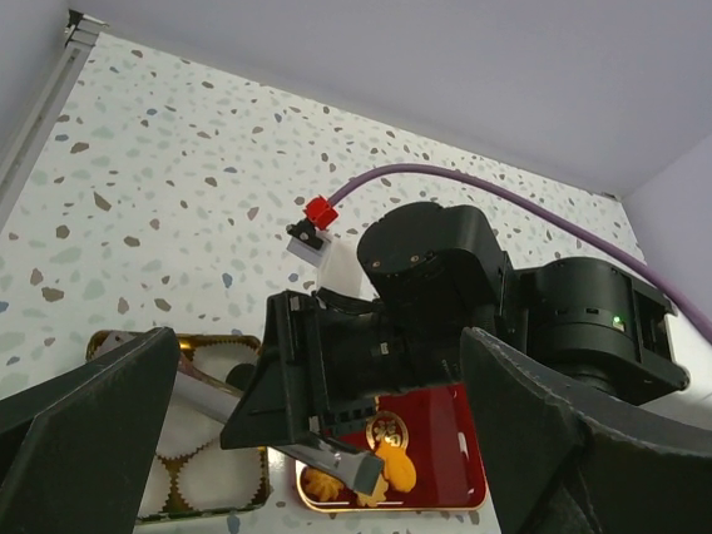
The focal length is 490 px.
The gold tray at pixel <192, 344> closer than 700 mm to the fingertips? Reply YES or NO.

YES

